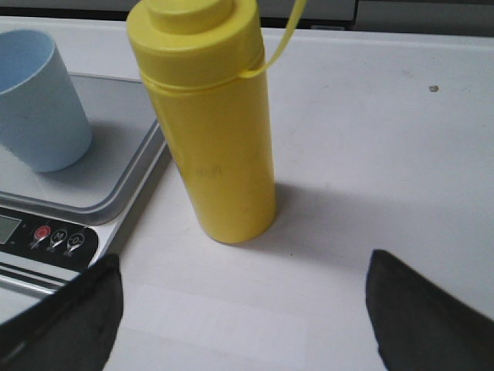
**The distance from the gripper fingertips to the scale at [62, 216] is what in cm? Number only.**
21.5

**how far do the fingers have to go forward to get to the cup at [45, 127]
(in cm) Number only.**
15.0

**Say the move that gets the fingers lined up with the cup at [45, 127]. (in cm)**
13.6 to the left, 1.2 up

**How far away along the pointing direction is the bottle at [197, 48] from the gripper fingertips in cm? Number only.**
6.3

